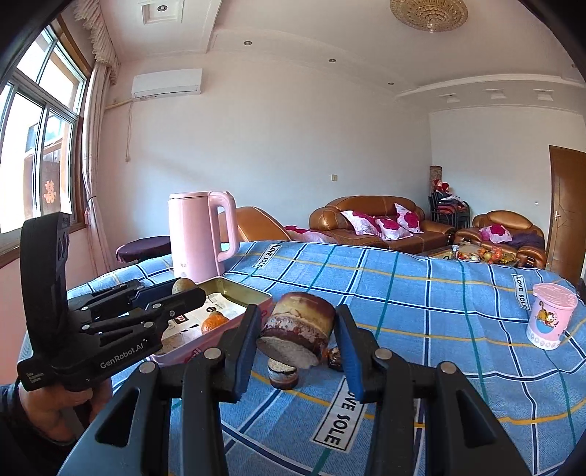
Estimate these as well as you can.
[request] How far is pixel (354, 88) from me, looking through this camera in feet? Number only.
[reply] 8.7
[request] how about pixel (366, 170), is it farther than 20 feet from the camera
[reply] no
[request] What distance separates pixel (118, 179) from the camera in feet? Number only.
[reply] 5.7
